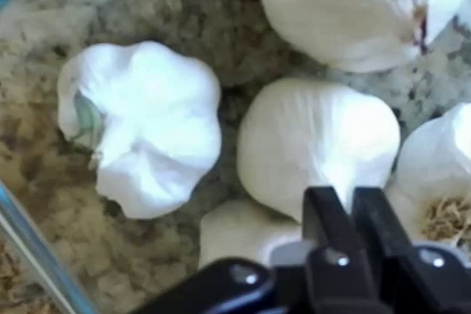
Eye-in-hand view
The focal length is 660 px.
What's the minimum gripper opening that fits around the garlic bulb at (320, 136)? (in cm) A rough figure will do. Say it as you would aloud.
Five centimetres.
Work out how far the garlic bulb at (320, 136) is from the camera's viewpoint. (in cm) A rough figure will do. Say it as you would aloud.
Eighteen centimetres.
